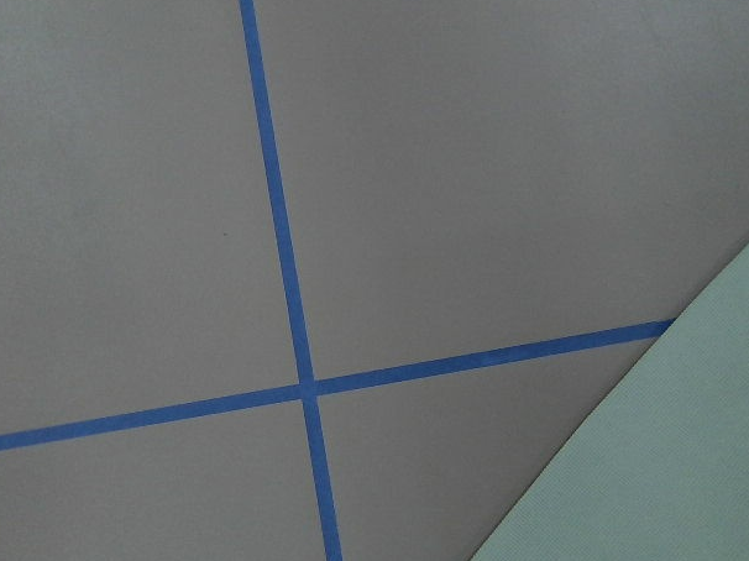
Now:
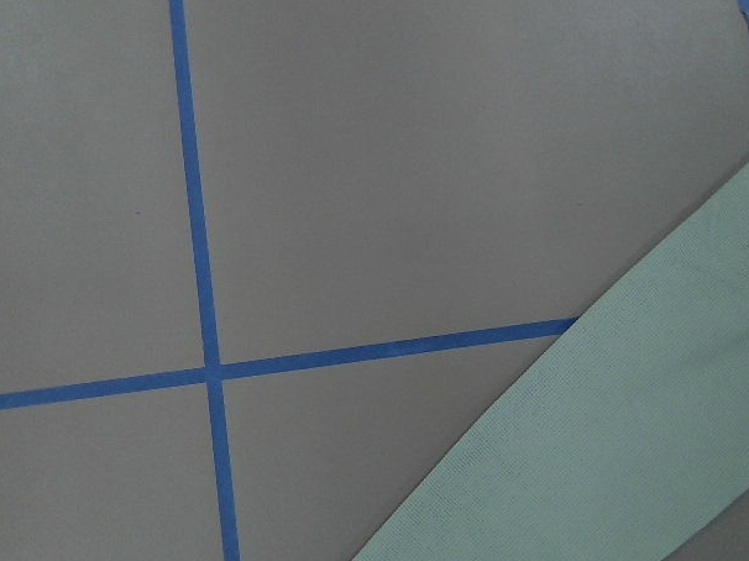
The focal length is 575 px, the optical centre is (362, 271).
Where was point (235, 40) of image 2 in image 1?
[312, 58]
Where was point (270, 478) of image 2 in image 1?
[371, 494]
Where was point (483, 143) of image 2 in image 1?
[566, 148]
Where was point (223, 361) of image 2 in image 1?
[317, 377]
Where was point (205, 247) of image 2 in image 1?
[294, 264]
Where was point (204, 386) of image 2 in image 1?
[299, 402]
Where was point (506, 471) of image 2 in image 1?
[611, 478]
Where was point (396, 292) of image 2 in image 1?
[487, 300]
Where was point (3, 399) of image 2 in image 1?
[100, 424]
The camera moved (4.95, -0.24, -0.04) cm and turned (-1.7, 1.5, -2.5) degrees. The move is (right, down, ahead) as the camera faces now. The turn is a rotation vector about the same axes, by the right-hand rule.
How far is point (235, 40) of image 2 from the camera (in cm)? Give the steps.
In image 1: (312, 58)
Lens distortion: small
With the camera's turn undone = (312, 58) rotated by (1.7, -1.5, 2.5) degrees = (306, 35)
Parallax in x = 306 − 235 = 71 px
Pixels from centre = 306 − 362 = -56 px
Depth = (focal length × move right − pixels from centre × move ahead) ÷ parallax = (575 × 4.95 − (-56) × (-0.04)) ÷ 71 = (2846.25 − 2.24) ÷ 71 = 2844.01 ÷ 71 = 40.1 cm
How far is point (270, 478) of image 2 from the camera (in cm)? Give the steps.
In image 1: (371, 494)
Lens distortion: small
With the camera's turn undone = (371, 494) rotated by (1.7, -1.5, 2.5) degrees = (347, 474)
Parallax in x = 347 − 270 = 77 px
Pixels from centre = 347 − 362 = -15 px
Depth = (focal length × move right − pixels from centre × move ahead) ÷ parallax = (575 × 4.95 − (-15) × (-0.04)) ÷ 77 = (2846.25 − 0.6) ÷ 77 = 2845.65 ÷ 77 = 37.0 cm
